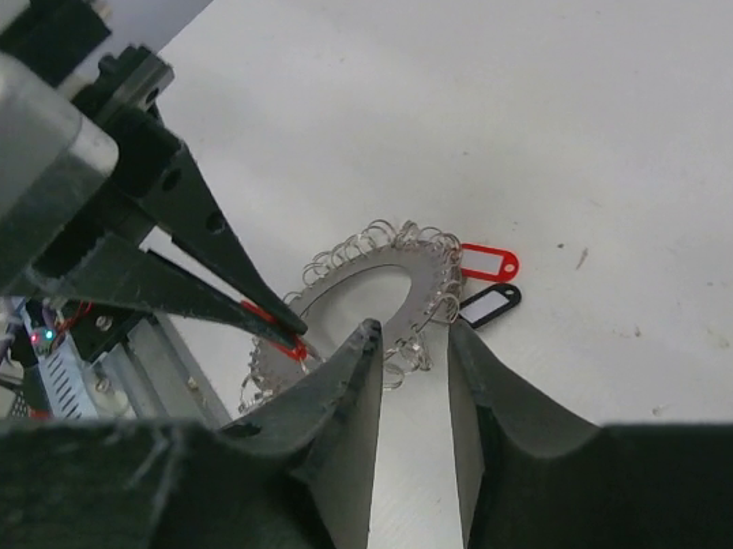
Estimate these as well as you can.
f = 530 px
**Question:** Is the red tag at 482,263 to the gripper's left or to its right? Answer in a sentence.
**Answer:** Relative to my fingers, the red tag at 482,263 is on my right.

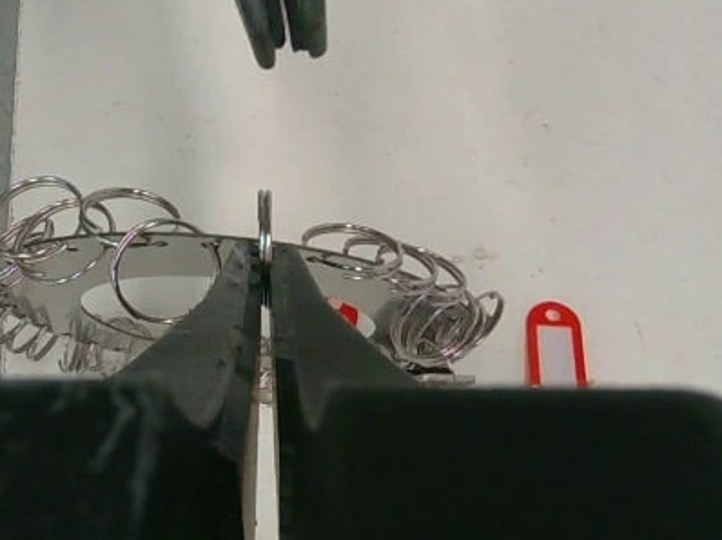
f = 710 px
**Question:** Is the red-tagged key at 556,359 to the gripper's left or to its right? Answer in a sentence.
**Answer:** Relative to my fingers, the red-tagged key at 556,359 is on my right.

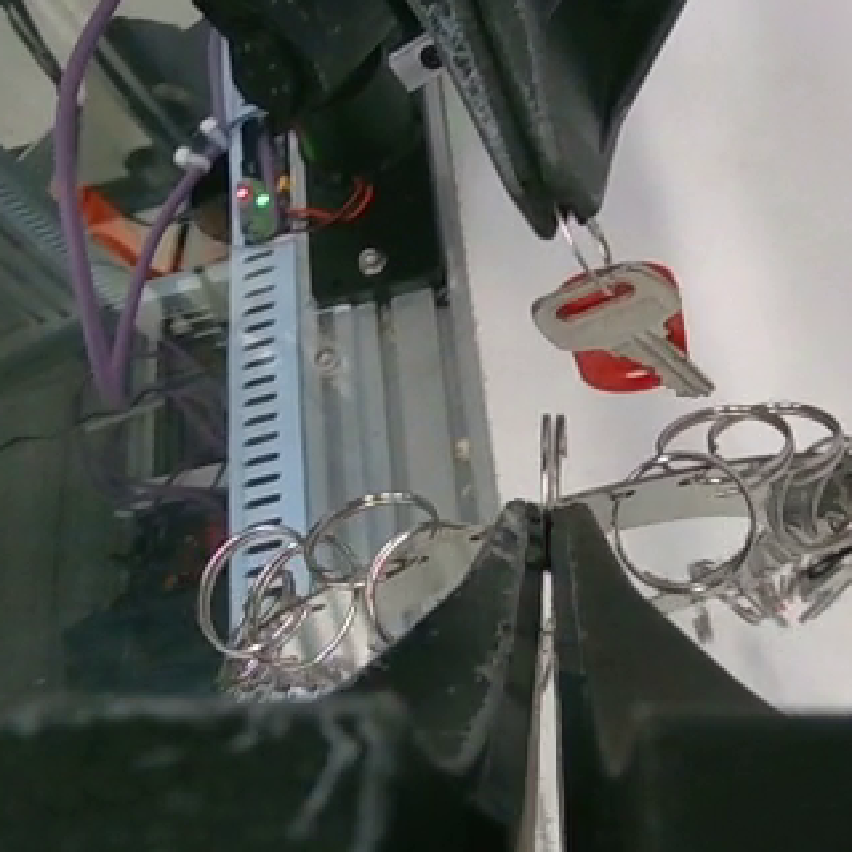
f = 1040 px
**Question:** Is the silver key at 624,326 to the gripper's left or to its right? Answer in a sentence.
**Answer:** Relative to my fingers, the silver key at 624,326 is on my right.

